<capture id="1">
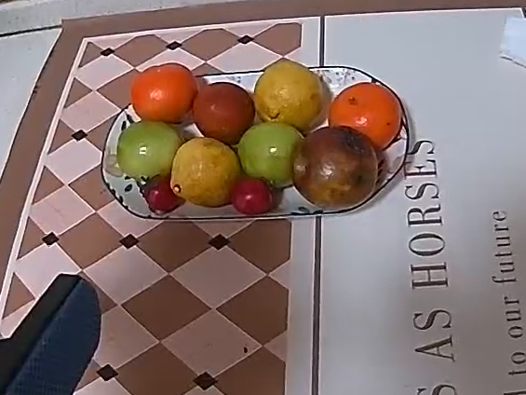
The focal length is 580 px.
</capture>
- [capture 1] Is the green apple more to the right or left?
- Left
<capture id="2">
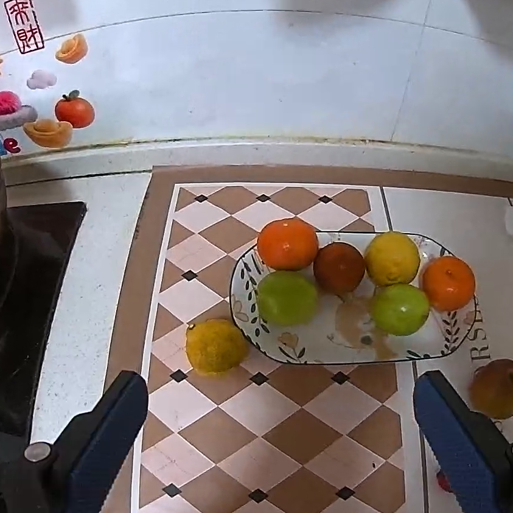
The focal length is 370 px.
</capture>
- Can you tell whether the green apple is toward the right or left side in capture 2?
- Right
